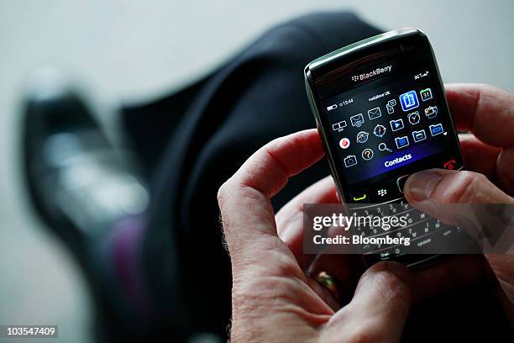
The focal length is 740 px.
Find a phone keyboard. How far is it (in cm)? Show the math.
Pixel: (412, 230)
Opposite edges: (354, 226), (464, 234)
Size in the image = sqrt((464 - 354)^2 + (234 - 226)^2) = 110 px
Real size ≈ 5.3 cm
Depth = focal length * real size / size in the image = 740 * 5.3 / 110 = 35.7 cm
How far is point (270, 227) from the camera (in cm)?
32.8
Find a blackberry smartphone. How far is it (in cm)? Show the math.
Pixel: (384, 127)
Opposite edges: (369, 38), (411, 265)
Size in the image = sqrt((411 - 369)^2 + (265 - 38)^2) = 231 px
Real size ≈ 10.9 cm
Depth = focal length * real size / size in the image = 740 * 10.9 / 231 = 34.9 cm
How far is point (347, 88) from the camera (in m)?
0.350
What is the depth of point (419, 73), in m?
0.349
